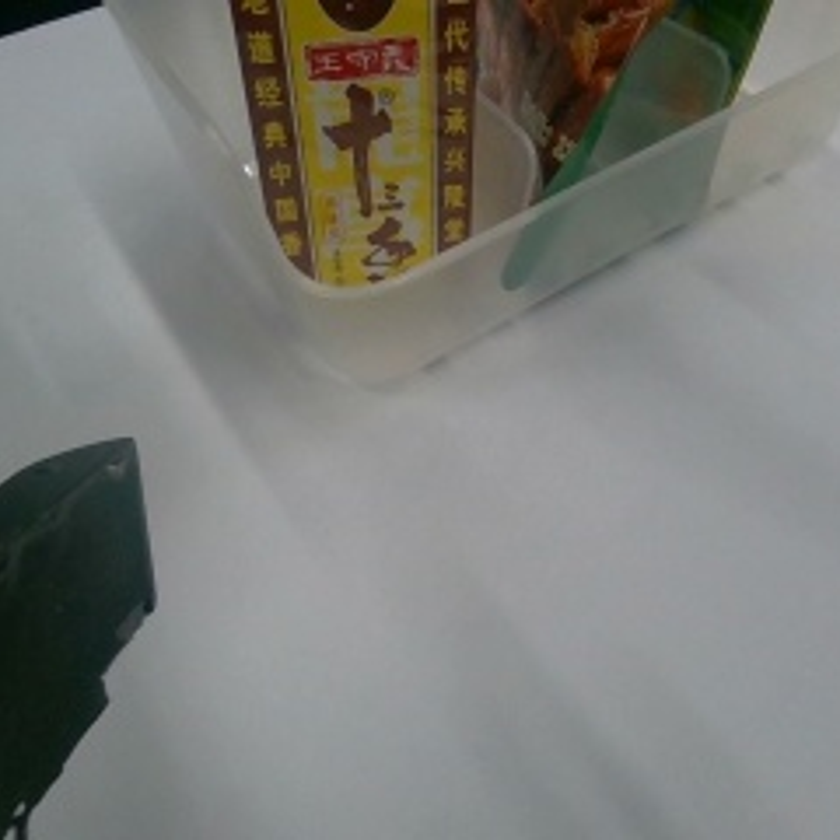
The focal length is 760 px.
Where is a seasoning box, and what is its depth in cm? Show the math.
Pixel: (358, 64)
Edges: (257, 143), (470, 143)
Apparent span = 470 − 257 = 213 px
Actual span ≈ 5.6 cm
Depth = focal length × actual span / apparent span = 760 × 5.6 / 213 = 20.0 cm
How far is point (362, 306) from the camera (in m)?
0.19
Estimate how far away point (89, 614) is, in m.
0.07
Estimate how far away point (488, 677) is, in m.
0.18
